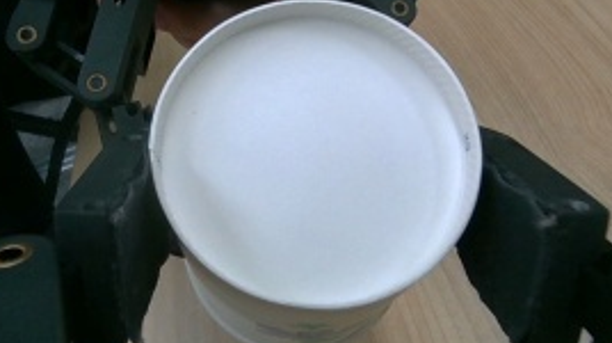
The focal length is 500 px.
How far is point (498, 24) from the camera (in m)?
0.30
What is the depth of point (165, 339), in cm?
23.5
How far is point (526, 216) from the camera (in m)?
0.07
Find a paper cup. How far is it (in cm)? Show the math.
Pixel: (316, 152)
Edges: (194, 47), (416, 280)
Size in pixels = √((416 - 194)² + (280 - 47)²) = 322 px
True size ≈ 5.2 cm
Depth = focal length · true size / size in pixels = 500 · 5.2 / 322 = 8.1 cm
